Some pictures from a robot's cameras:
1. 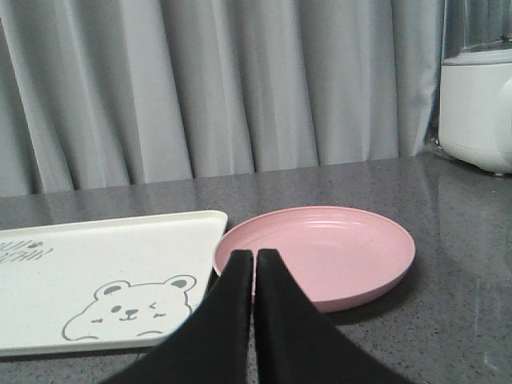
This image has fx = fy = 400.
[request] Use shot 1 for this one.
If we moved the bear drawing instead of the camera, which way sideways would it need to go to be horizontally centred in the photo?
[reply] right
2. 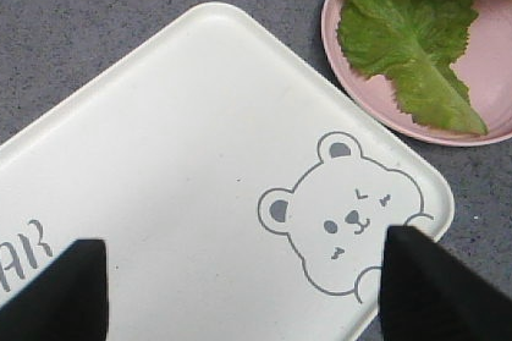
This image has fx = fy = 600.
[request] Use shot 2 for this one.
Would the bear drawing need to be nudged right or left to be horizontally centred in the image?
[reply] left
